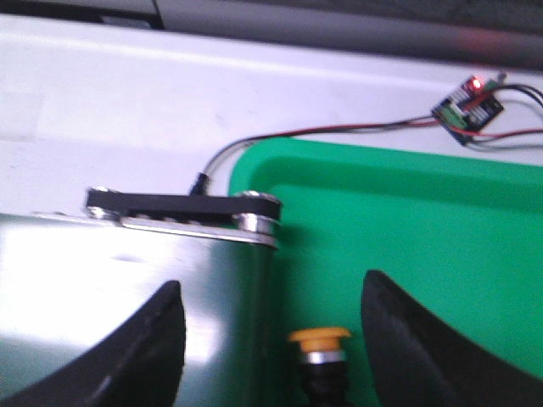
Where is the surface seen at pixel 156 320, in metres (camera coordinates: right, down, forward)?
(-0.024, 0.027, 0.089)

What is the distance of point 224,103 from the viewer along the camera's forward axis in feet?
1.057

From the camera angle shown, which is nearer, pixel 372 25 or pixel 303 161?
pixel 303 161

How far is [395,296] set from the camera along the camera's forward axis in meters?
0.096

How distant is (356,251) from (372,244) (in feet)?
0.041

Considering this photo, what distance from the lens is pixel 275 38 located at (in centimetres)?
34.7

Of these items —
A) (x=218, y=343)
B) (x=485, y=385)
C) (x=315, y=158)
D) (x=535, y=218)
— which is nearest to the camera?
(x=485, y=385)

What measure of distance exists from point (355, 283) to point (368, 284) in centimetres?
18.0

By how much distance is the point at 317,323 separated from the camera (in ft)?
0.884

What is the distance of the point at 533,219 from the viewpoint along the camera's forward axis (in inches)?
11.72

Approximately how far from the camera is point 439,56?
1.124ft

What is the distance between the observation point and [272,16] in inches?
12.84

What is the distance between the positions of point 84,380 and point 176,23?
328 millimetres

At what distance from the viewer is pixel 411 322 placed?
8.5 centimetres

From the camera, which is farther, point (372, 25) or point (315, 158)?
point (372, 25)

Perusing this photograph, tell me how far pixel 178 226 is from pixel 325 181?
0.382 feet

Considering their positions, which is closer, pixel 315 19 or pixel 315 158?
pixel 315 158

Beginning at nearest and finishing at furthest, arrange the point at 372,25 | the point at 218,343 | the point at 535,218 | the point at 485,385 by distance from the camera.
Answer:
the point at 485,385
the point at 218,343
the point at 535,218
the point at 372,25

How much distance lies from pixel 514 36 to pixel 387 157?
0.485 ft

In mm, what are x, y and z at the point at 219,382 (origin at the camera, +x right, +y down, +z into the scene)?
(-23, 88, 196)

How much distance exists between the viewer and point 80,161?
301mm

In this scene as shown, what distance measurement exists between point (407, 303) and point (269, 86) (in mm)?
261

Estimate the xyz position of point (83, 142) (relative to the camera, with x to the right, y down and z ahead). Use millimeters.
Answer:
(-135, -37, 307)
